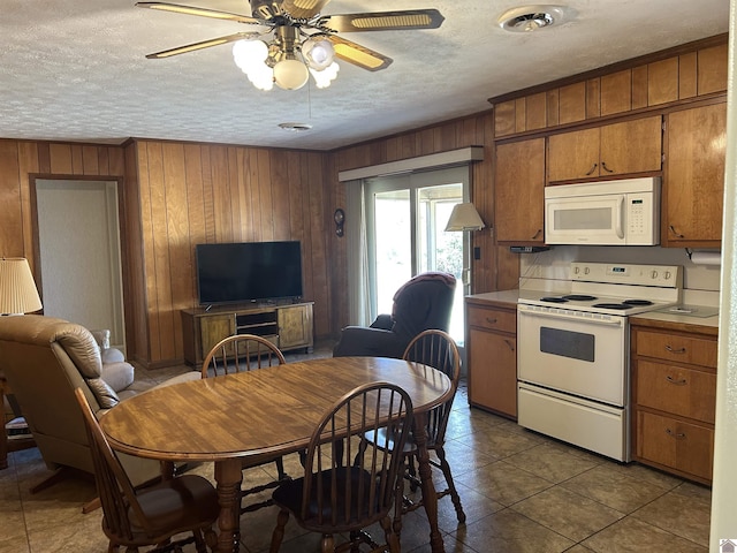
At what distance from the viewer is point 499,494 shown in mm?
2984

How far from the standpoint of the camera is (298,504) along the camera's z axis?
80.0 inches

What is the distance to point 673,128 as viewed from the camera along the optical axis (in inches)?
126

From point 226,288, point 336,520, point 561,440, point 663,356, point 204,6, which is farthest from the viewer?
point 226,288

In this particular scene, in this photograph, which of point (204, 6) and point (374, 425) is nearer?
point (374, 425)

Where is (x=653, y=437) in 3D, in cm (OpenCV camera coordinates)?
(162, 91, 316)

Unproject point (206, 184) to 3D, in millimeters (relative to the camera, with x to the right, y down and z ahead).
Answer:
(-1768, -1001, 6078)

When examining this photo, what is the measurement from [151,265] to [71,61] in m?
2.94

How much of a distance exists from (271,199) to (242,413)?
462cm

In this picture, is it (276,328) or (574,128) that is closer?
(574,128)

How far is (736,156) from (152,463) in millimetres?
3228

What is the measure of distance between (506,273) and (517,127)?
1.24 m

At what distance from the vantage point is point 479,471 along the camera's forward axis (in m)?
3.26

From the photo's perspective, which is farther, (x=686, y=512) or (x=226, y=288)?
(x=226, y=288)

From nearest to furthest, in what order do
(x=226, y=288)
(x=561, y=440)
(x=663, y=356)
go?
(x=663, y=356) < (x=561, y=440) < (x=226, y=288)

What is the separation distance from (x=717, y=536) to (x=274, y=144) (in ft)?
20.6

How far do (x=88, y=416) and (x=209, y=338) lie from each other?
392 centimetres

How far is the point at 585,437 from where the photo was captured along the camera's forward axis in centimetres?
346

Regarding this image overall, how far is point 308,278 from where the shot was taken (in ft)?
22.6

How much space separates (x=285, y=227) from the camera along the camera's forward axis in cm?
666

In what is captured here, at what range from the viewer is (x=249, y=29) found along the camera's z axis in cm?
275

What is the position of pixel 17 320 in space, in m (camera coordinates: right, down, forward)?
(-1.85, 0.23, 2.93)

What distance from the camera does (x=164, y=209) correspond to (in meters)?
5.82
